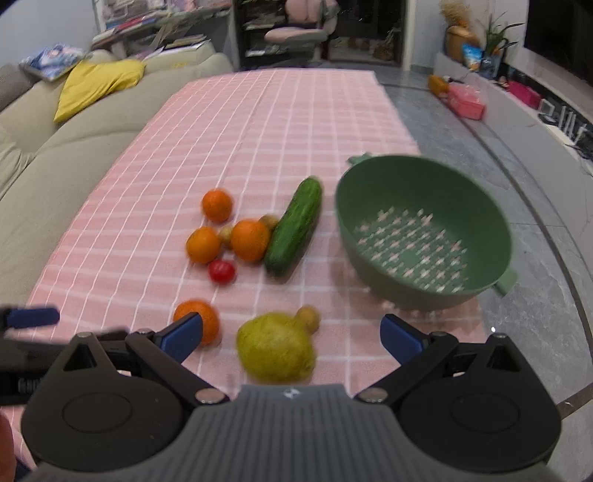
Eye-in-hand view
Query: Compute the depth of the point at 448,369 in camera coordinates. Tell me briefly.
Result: It's about 3.0 inches away.
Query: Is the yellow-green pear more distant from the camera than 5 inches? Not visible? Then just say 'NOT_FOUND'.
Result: yes
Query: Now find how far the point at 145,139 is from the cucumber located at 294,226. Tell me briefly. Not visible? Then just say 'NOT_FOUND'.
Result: That's roughly 19.3 inches.
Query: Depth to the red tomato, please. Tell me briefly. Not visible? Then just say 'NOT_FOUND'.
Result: It's about 11.1 inches away.
